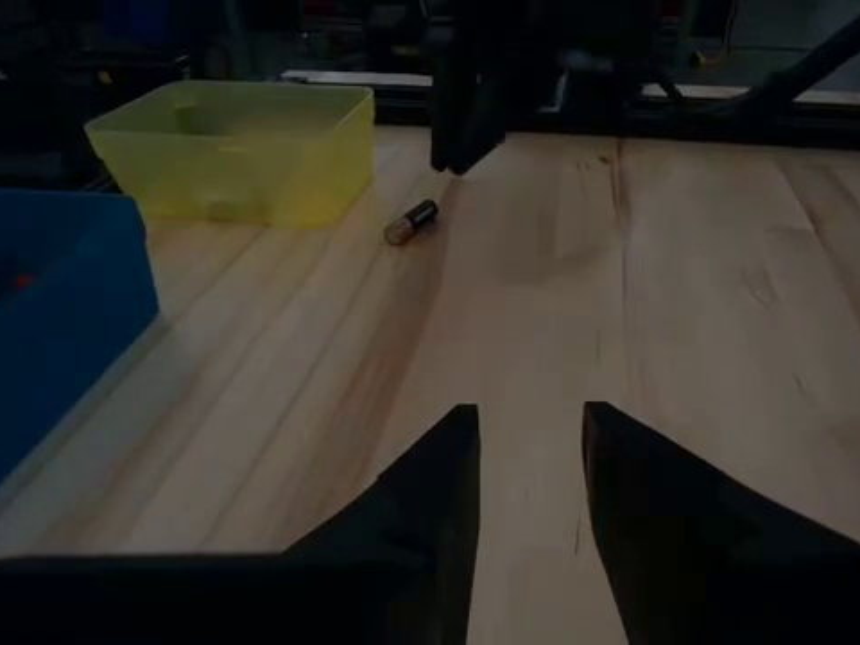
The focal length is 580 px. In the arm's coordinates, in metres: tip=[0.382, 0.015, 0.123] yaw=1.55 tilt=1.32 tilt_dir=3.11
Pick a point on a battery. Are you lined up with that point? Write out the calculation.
Battery: at (411, 223)
Spot straight below the gripper: below the image
Error right in the image ≈ -0.057 m
Error up in the image ≈ 0.302 m
Image right, in the arm's axes = (cos(yaw), sin(yaw)) = (cos(1.55), sin(1.55)) = (0.021, 1.000)
Image up, in the arm's axes = (-sin(yaw), cos(yaw)) = (-1.000, 0.021)
Move = error right · image right + error up · image up = -0.057 · (0.021, 1.000) + 0.302 · (-1.000, 0.021) = (-0.303, -0.051) m
Goal = tip + move = (0.382, 0.015) + (-0.303, -0.051) = (0.079, -0.036) m
Length of the move = √((-0.303)² + (-0.051)²) = 0.307 m
Lined up (within 0.02 m)? 0.307 ≥ 0.02, so no
